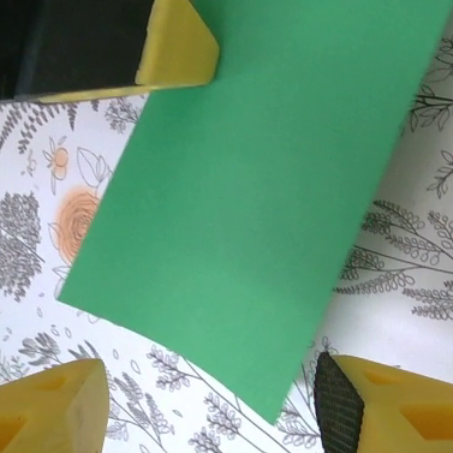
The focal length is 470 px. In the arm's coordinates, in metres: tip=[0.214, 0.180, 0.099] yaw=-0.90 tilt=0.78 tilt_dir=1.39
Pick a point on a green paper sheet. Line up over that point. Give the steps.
Green paper sheet: at (220, 238)
Going straight down, the gripper lands at: (348, 322)
Error right in the picture ≈ -0.037 m
Error up in the picture ≈ 0.031 m
Picture right, in the arm's axes = (cos(yaw), sin(yaw)) = (cos(-0.90), sin(-0.90)) = (0.622, -0.783)
Picture up, in the arm's axes = (-sin(yaw), cos(yaw)) = (0.783, 0.622)
Move = error right · picture right + error up · picture up = -0.037 · (0.622, -0.783) + 0.031 · (0.783, 0.622) = (0.001, 0.048) m
Target = tip + move = (0.214, 0.180) + (0.001, 0.048) = (0.215, 0.228) m
Distance to move = √(0.001² + 0.048²) = 0.048 m
Lined up before the move (within 0.02 m)? 0.048 ≥ 0.02, so no
